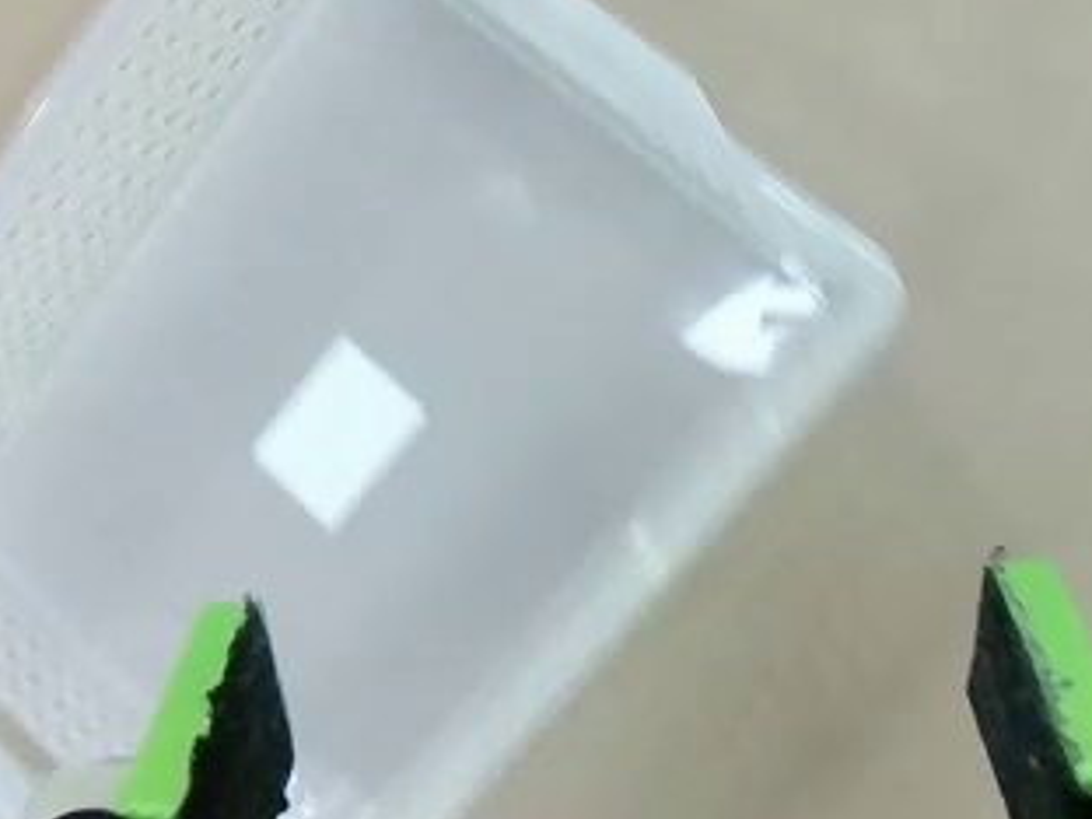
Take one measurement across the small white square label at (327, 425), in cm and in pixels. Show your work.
True size ~ 3.8 cm
Edges: (292, 396), (383, 472)
Size in the image = sqrt((383 - 292)**2 + (472 - 396)**2) = 119 px
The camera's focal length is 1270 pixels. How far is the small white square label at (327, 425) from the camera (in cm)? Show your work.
Depth = focal length * true size / size in the image = 1270 * 3.8 / 119 = 40.6 cm
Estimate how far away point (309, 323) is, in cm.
38.9
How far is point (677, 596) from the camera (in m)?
0.367
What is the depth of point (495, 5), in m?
0.303
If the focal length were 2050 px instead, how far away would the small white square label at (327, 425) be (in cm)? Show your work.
Depth = focal length * true size / size in the image = 2050 * 3.8 / 119 = 65.5 cm
